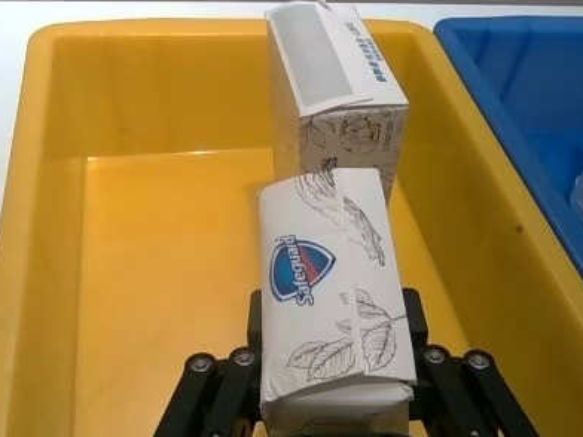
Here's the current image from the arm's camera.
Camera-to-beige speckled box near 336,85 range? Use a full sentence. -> The beige speckled box near 336,85 appears at a camera distance of 0.191 metres.
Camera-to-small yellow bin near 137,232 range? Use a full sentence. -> The small yellow bin near 137,232 appears at a camera distance of 0.281 metres.
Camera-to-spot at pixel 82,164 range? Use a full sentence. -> The spot at pixel 82,164 appears at a camera distance of 0.297 metres.
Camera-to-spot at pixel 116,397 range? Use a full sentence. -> The spot at pixel 116,397 appears at a camera distance of 0.225 metres.
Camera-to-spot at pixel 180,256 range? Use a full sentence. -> The spot at pixel 180,256 appears at a camera distance of 0.274 metres.
